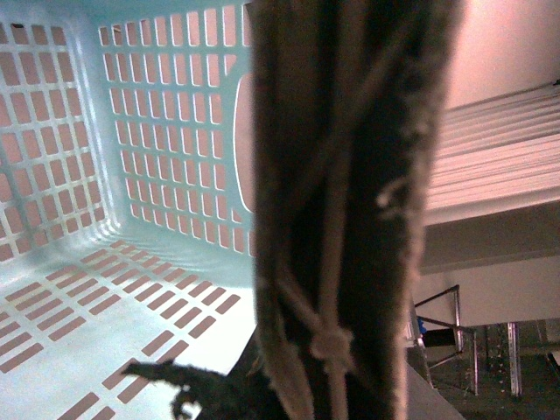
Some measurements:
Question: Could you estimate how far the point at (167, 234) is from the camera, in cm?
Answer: ~34.1 centimetres

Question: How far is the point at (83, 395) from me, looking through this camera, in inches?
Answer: ~8.2 inches

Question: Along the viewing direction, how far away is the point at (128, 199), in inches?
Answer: ~13.6 inches

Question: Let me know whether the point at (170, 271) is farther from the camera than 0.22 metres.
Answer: yes

